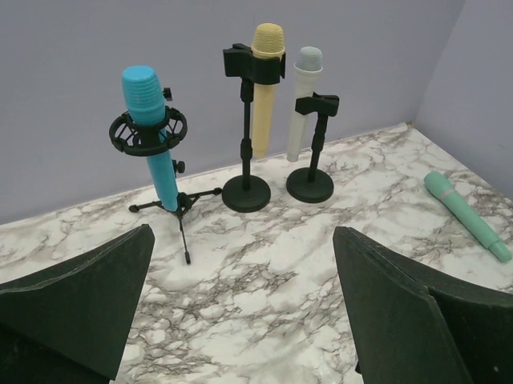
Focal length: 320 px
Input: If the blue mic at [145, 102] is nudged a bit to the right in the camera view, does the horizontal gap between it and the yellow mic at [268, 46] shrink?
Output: Yes
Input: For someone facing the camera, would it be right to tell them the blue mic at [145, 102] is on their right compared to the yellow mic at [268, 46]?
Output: Yes
